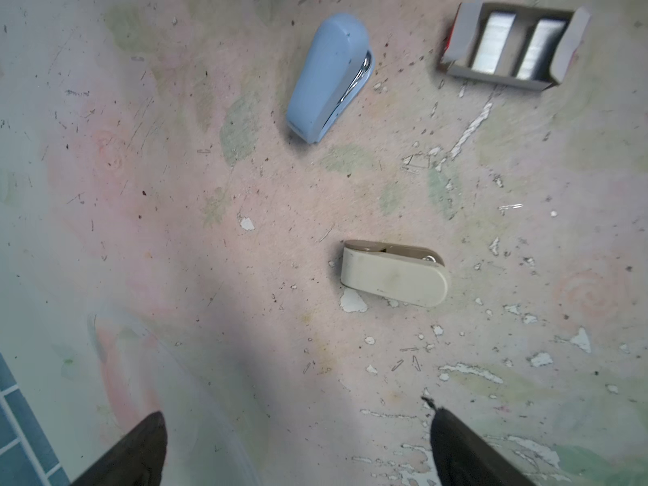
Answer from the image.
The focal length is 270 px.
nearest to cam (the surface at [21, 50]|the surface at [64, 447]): The surface at [21, 50]
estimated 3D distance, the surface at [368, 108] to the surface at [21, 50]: 12.3 in
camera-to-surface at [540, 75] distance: 6.5 in
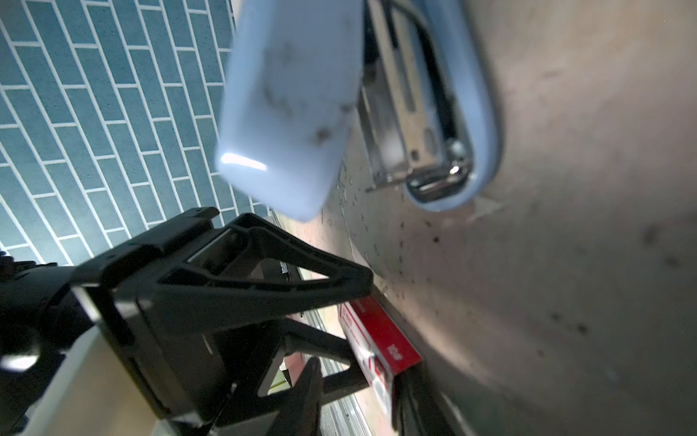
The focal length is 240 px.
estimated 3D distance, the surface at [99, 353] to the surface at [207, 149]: 25.0 in
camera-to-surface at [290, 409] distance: 2.7 in
